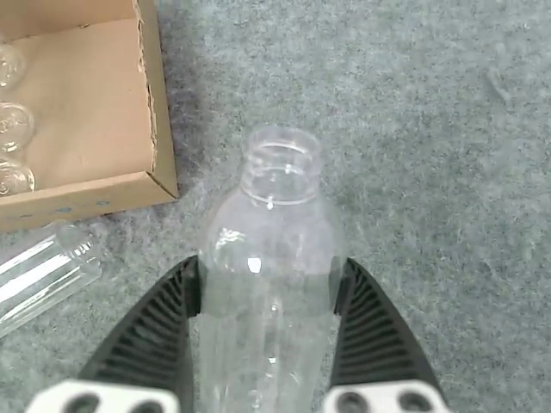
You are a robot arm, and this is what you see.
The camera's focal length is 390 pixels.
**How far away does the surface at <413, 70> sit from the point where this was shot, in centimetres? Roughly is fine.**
It's 26 centimetres away.

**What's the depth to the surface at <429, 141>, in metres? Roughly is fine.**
0.25 metres.

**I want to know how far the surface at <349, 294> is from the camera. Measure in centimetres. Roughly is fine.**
About 12 centimetres.

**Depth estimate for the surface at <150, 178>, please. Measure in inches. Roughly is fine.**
Its depth is about 8 inches.

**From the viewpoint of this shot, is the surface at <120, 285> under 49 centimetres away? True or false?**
true

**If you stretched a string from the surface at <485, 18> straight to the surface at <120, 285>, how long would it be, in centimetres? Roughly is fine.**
Best guess: 30 centimetres.

